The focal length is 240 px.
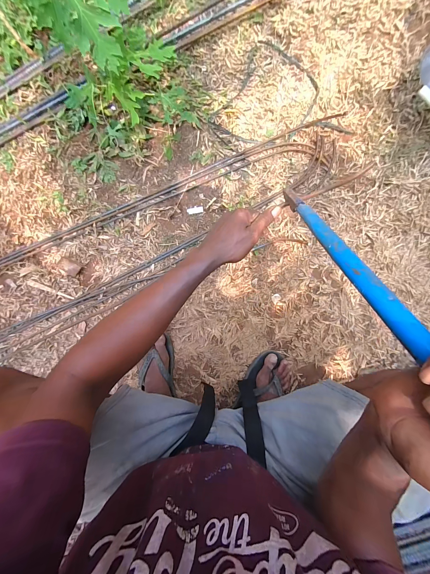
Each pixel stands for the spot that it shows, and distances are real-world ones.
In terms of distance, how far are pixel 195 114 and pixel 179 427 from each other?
781 mm

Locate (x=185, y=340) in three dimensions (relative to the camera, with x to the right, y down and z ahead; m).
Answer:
(-0.086, 0.154, 0.684)

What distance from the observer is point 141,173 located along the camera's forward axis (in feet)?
2.24

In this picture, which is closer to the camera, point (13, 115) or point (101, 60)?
point (101, 60)

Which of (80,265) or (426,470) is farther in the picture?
(80,265)

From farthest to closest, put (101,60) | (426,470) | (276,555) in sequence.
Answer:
(101,60), (276,555), (426,470)

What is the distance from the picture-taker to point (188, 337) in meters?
0.69

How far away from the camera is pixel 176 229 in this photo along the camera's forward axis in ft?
2.36

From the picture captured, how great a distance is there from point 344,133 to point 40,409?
937 mm

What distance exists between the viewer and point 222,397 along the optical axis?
27.15 inches

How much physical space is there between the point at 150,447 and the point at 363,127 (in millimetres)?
982

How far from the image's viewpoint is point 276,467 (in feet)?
1.26

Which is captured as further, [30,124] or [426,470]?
[30,124]

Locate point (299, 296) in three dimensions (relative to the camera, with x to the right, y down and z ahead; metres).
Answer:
(0.238, 0.026, 0.669)

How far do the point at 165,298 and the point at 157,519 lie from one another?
0.760ft

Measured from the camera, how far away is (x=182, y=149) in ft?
2.21

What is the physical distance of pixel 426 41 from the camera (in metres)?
0.65

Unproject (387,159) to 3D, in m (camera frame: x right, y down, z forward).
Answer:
(0.522, -0.385, 0.713)

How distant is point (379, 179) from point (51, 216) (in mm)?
983

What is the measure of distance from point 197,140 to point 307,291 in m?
0.53

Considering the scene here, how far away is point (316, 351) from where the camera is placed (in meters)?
0.67

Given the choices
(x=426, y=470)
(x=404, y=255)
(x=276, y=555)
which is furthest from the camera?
(x=404, y=255)

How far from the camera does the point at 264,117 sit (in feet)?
2.24
